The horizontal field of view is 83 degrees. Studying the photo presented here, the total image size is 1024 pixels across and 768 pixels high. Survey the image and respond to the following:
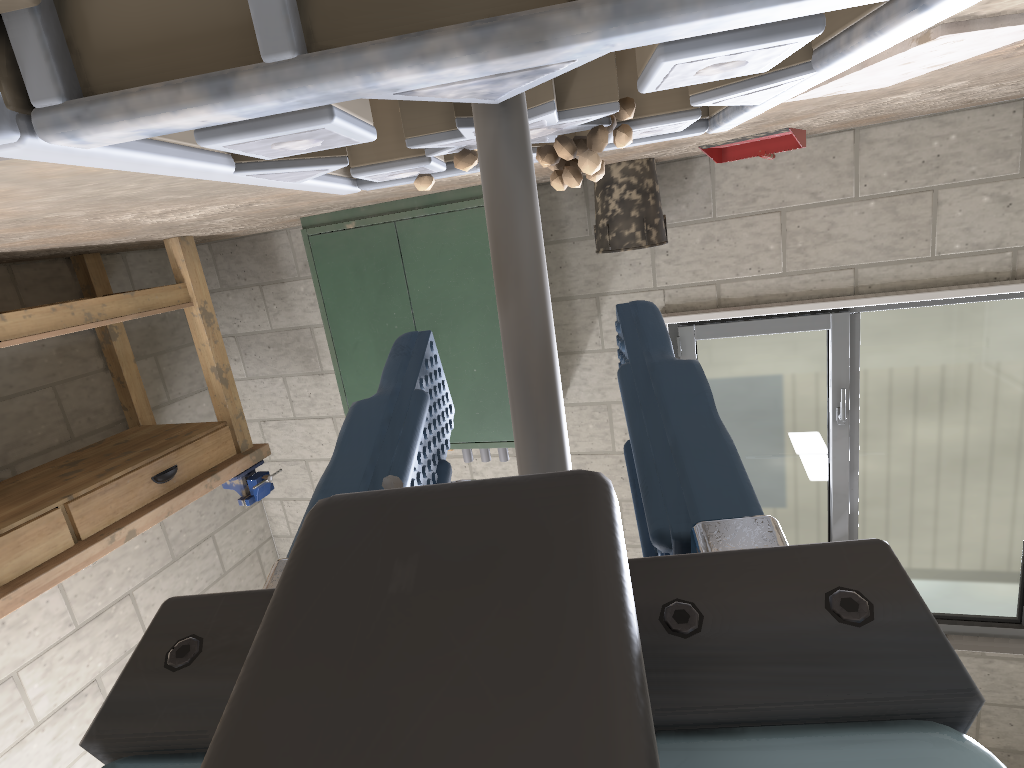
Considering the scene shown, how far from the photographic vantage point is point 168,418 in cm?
261.5

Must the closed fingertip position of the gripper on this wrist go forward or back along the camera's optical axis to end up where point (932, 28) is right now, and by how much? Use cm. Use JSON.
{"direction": "forward", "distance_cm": 47.5}

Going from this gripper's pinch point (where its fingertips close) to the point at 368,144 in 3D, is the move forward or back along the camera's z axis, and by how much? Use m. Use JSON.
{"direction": "forward", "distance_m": 0.113}

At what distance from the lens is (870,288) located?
2.002 m

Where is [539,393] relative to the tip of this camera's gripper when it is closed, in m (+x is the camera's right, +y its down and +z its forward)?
(0.003, 0.009, 0.005)

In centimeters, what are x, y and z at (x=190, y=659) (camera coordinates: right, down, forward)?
(-4.0, 3.4, 7.1)

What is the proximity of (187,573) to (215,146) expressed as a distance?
9.910 ft

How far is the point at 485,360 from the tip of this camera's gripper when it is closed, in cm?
184.8

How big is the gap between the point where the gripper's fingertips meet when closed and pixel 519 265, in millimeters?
27

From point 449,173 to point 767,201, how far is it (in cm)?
199.1

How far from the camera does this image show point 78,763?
2166mm

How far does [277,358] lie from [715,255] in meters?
2.045

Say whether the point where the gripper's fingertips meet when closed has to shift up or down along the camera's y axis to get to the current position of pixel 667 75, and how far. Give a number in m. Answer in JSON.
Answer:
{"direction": "up", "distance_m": 0.078}

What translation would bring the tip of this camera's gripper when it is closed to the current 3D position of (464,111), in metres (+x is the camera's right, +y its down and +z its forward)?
(-0.021, -0.084, 0.033)

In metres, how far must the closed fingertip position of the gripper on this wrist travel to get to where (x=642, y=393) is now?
0.049

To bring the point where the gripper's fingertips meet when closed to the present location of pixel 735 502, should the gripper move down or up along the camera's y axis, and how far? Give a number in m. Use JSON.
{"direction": "down", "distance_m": 0.025}

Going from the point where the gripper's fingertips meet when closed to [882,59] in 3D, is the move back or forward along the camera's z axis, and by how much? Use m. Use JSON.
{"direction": "forward", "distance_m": 0.553}

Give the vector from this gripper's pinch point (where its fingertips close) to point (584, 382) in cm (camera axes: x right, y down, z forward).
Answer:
(29.7, 0.0, 224.5)

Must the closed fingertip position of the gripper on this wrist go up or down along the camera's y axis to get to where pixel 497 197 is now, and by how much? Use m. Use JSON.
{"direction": "up", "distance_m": 0.046}

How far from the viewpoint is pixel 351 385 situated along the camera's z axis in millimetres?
2193
